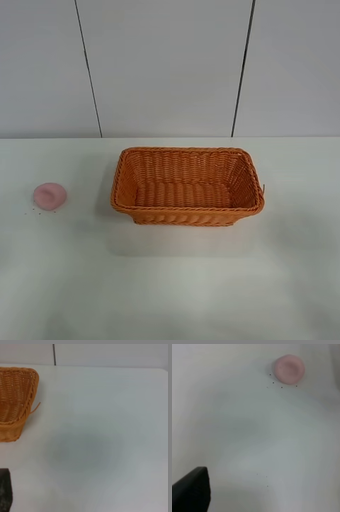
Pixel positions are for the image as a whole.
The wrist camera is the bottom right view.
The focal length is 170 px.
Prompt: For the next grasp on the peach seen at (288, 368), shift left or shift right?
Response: right

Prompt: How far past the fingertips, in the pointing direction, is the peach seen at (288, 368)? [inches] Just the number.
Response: 14.2

